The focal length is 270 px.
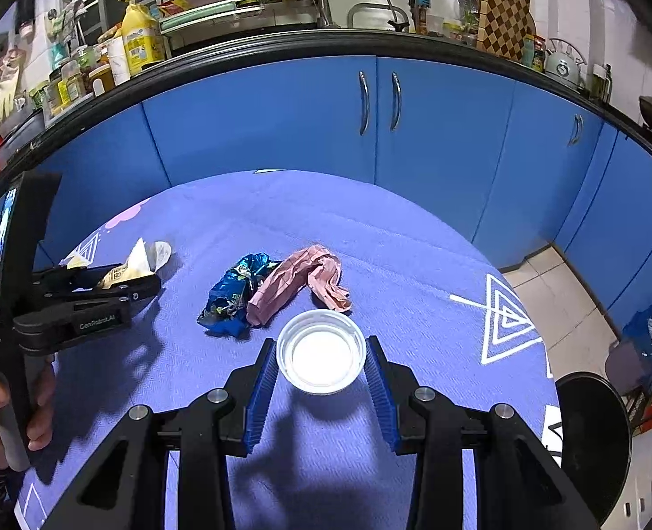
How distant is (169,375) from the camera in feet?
0.53

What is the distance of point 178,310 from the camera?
200 millimetres

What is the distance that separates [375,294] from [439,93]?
44.0 centimetres

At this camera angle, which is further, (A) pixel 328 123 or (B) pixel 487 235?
(B) pixel 487 235

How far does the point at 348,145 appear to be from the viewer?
446 millimetres

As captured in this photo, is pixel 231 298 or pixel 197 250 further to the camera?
pixel 197 250

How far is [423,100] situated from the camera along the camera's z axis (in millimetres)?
414

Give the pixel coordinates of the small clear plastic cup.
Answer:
(321, 357)

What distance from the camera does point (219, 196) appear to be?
0.32m

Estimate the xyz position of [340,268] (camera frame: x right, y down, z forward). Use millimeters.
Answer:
(11, 3, 210)

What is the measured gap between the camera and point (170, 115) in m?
0.32

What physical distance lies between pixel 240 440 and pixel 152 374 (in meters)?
0.15

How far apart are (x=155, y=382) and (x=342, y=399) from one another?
5.28 inches

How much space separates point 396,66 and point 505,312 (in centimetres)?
41.0

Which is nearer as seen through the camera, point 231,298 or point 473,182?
point 231,298

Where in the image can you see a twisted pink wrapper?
[299, 284]

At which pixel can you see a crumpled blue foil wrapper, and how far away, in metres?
(235, 295), 0.166 metres

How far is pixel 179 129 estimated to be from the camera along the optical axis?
13.25 inches

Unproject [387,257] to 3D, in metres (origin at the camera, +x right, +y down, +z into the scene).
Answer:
(0.052, -0.007, 0.229)

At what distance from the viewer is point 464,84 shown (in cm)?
39.6
